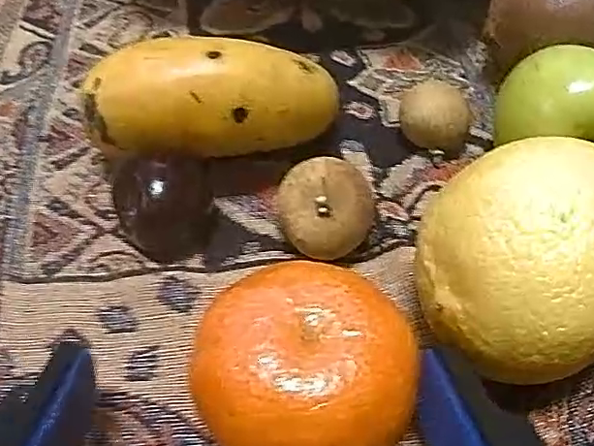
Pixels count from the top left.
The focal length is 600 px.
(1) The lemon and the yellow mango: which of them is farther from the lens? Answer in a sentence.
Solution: The yellow mango is farther.
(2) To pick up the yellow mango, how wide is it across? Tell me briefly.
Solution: Close to 32 mm.
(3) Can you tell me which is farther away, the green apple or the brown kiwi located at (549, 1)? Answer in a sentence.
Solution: The farther one is the brown kiwi.
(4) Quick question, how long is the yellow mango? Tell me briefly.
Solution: Around 72 mm, longest side.
